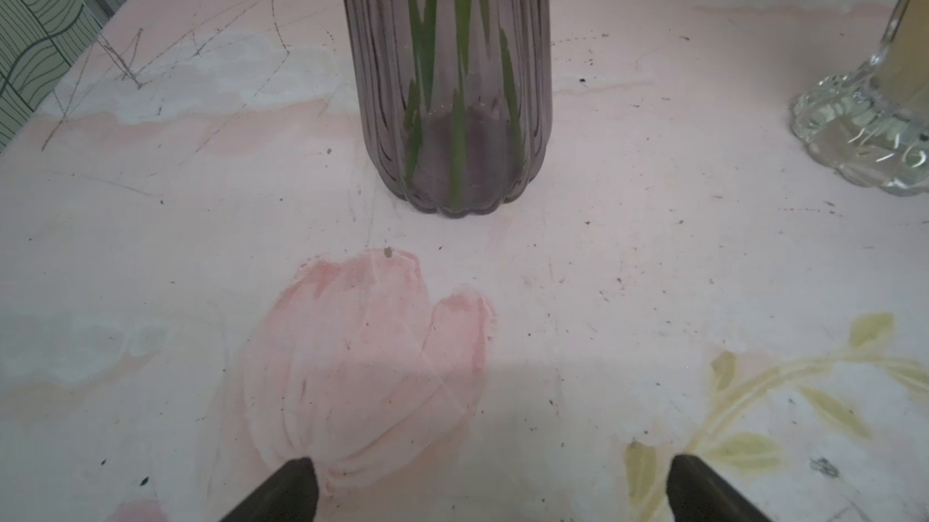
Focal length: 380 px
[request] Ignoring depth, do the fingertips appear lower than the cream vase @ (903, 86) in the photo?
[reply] yes
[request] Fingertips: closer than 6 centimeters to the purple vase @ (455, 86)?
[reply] no
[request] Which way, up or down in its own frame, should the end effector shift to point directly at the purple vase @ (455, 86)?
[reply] up
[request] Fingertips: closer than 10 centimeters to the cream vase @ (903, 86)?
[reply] no
